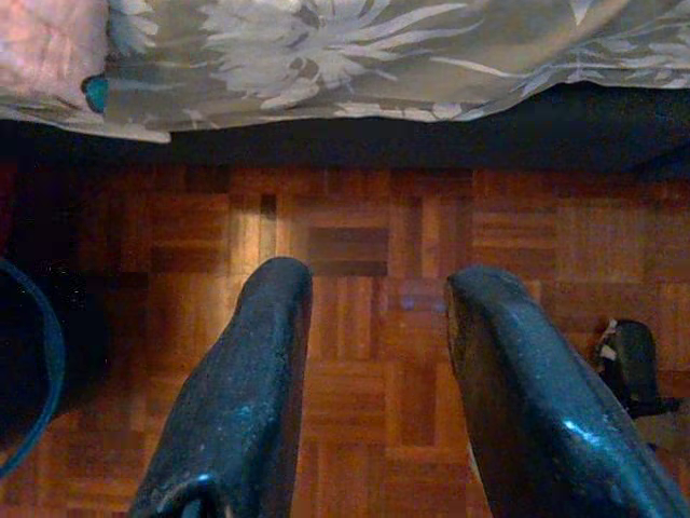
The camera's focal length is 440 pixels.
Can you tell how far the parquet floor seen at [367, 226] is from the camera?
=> 73.1cm
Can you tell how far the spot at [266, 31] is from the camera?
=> 30.8cm
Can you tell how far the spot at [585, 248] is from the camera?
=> 69.9cm
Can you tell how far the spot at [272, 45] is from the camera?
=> 32.2cm
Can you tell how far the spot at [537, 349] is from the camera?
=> 6.4cm
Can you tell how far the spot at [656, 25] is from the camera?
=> 30.7cm
